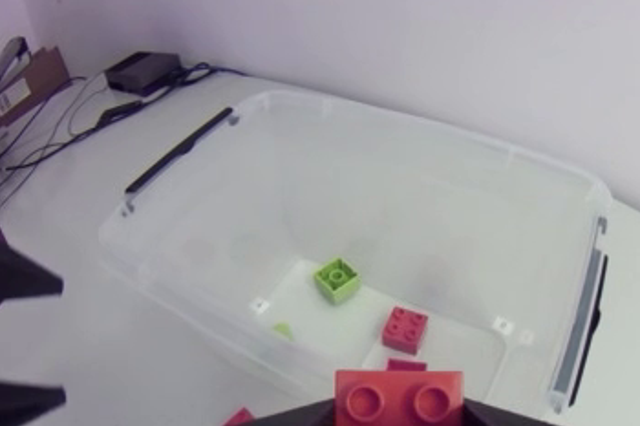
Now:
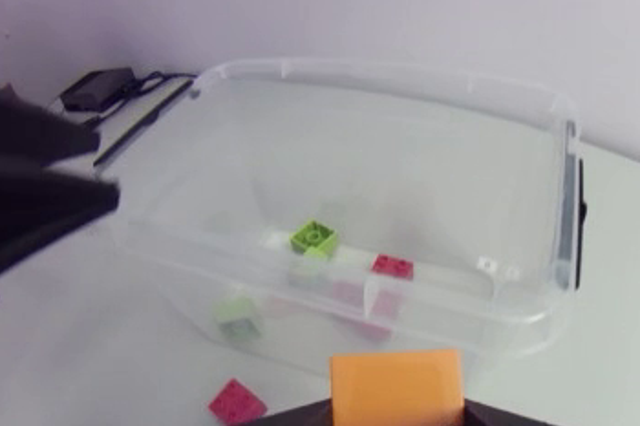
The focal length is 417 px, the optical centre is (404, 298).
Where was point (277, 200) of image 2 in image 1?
[306, 230]
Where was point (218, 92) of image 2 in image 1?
[258, 120]
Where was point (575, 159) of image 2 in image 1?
[600, 255]
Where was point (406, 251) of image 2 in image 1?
[426, 301]
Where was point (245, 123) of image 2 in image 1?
[282, 154]
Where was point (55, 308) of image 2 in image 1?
[77, 297]
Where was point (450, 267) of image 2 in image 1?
[467, 322]
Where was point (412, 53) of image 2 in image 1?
[459, 87]
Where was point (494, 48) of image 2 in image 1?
[542, 94]
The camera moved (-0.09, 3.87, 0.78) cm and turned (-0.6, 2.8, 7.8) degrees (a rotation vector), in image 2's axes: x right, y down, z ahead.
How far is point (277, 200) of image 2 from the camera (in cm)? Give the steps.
Same point in image 1: (306, 230)
Lens distortion: too large to triangulate
Depth ≈ 37.3 cm
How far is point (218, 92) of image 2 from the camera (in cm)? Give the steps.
Same point in image 1: (258, 120)
Lens distortion: too large to triangulate
Depth ≈ 28.4 cm
